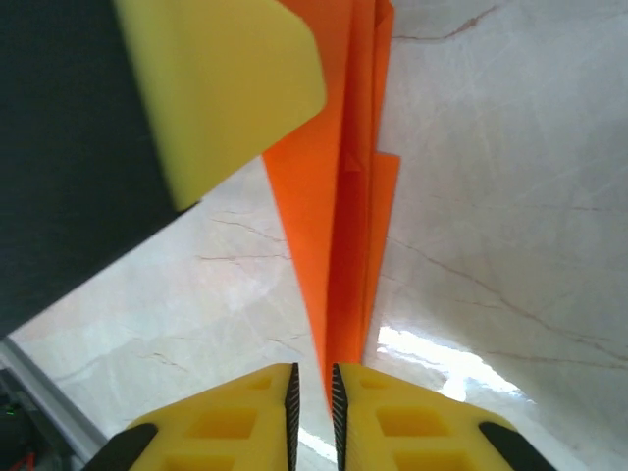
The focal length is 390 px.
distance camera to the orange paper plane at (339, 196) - 11.8 cm
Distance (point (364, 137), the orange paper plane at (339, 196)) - 1.9 cm
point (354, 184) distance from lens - 11.4 cm
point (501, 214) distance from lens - 9.4 cm
